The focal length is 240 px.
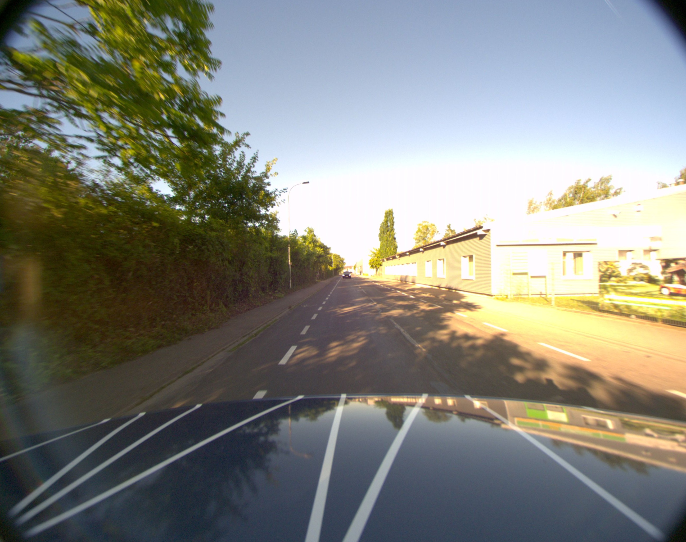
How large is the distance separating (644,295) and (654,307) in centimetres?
35

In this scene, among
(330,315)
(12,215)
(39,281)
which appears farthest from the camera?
(330,315)

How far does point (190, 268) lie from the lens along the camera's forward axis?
284 inches

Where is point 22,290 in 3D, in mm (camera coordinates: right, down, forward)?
(-4239, 220, 3178)

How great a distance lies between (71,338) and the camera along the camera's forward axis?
12.6 ft

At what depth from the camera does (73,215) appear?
14.1ft

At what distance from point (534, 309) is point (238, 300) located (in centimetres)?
1204

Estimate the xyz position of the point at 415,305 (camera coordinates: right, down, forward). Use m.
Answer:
(3.41, 1.54, 11.57)

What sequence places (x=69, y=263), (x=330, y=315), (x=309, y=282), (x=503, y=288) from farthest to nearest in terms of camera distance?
(x=309, y=282), (x=503, y=288), (x=330, y=315), (x=69, y=263)

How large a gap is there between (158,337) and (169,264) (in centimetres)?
189

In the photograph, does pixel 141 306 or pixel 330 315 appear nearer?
pixel 141 306

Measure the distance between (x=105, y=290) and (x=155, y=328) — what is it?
5.15 feet

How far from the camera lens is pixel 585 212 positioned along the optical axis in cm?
1208

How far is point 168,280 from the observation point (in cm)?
618

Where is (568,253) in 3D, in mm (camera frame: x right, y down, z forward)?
(11263, -1033, 12104)

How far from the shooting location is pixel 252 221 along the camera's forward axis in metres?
8.87

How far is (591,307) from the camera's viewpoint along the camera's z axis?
8.95m

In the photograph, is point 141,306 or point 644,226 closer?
point 141,306

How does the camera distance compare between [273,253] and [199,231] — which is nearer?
[199,231]

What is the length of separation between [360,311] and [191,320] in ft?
20.4

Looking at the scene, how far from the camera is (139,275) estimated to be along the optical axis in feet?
17.2

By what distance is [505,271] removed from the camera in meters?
12.1

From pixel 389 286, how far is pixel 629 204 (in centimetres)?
1844
